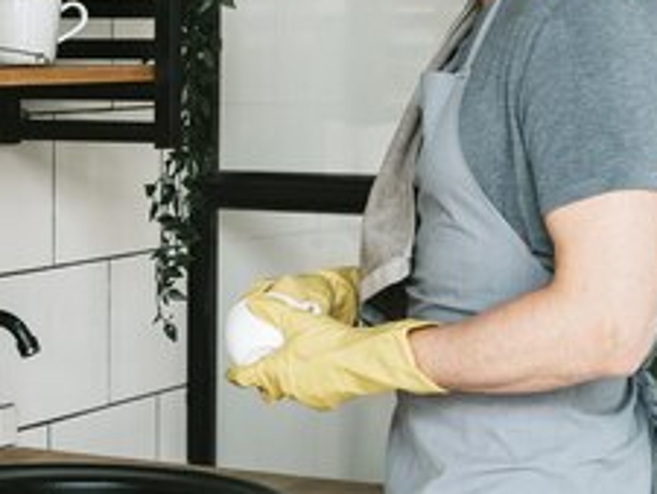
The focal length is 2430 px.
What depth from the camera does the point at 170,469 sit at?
10.1 feet

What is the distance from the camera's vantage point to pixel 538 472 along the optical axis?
263 centimetres

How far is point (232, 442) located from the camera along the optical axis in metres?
3.63

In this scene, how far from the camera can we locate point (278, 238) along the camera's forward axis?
3528mm

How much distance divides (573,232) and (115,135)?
962 millimetres

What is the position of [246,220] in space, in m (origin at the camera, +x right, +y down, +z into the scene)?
(-0.12, -0.04, 3.55)

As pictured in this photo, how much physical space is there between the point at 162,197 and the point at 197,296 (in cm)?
18

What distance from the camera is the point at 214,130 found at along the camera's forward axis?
353cm

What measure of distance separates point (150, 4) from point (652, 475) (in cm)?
93

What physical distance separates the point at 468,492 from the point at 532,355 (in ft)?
0.80

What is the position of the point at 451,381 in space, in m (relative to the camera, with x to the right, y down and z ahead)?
(0.13, 0.14, 2.56)

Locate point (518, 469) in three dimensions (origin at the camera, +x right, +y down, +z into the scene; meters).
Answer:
(0.20, 0.24, 2.64)

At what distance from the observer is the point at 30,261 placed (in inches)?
132

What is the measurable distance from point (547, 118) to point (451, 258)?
0.22 metres

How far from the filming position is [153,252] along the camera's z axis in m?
3.55

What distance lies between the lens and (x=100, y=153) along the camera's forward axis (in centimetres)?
353

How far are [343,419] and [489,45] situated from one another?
1.04m

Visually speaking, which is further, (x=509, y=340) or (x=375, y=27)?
(x=375, y=27)

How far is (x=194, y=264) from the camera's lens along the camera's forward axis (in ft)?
11.7

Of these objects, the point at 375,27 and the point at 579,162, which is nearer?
the point at 579,162
